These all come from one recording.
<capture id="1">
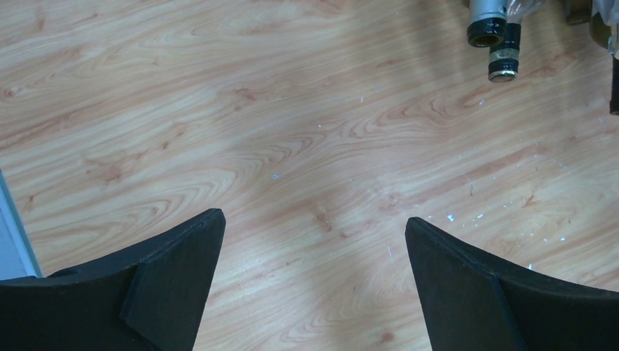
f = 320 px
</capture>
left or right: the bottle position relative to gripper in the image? right
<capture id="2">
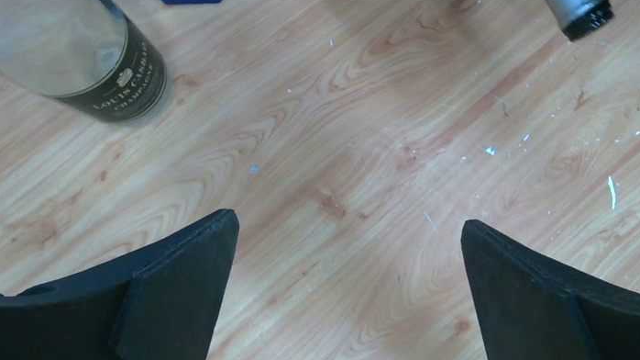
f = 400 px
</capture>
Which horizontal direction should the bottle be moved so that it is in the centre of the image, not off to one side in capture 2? right
